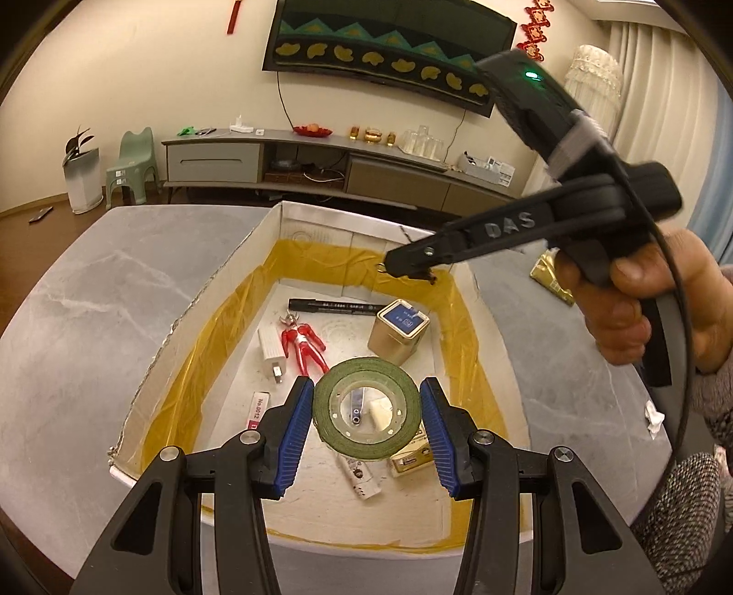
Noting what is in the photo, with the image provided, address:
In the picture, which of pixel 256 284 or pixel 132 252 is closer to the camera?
pixel 256 284

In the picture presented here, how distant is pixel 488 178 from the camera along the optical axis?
64.06 inches

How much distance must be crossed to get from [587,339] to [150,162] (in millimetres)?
2249

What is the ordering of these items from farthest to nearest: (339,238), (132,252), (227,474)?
(132,252)
(339,238)
(227,474)

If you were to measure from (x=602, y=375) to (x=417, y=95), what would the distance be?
174.1cm

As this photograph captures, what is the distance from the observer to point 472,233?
11.3cm

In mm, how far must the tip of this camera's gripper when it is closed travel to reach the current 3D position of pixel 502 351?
122

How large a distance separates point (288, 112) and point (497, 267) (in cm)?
155.2

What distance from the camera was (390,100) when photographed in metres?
1.362

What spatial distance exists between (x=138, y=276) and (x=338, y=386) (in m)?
0.400

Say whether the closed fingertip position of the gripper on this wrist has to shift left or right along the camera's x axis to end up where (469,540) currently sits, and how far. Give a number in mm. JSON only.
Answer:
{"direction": "right", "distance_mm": 24}

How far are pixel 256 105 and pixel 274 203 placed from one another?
2.179 feet

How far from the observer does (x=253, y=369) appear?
269 mm

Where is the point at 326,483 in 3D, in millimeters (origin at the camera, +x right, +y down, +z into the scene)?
(-33, 145, 202)

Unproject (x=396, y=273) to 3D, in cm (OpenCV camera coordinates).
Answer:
(2.0, -2.4, 18.0)

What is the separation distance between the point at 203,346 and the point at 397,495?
19.9cm

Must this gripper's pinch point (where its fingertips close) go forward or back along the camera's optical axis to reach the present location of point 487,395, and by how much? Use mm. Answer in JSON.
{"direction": "forward", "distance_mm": 72}

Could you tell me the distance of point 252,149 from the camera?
1.217m

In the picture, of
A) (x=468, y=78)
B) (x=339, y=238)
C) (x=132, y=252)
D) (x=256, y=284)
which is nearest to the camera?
(x=256, y=284)

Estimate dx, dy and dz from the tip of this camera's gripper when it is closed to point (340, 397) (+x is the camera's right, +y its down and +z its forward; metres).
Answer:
(-0.011, 0.003, -0.013)

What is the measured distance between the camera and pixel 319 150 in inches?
60.48

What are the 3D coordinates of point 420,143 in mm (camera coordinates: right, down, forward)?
(321, -995, 1437)

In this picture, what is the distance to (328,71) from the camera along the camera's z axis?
44.60 inches

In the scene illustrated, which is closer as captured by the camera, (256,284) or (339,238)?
(256,284)

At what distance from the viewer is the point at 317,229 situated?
314 millimetres

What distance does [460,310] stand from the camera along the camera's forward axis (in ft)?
0.951

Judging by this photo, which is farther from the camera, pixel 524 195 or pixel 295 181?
pixel 524 195
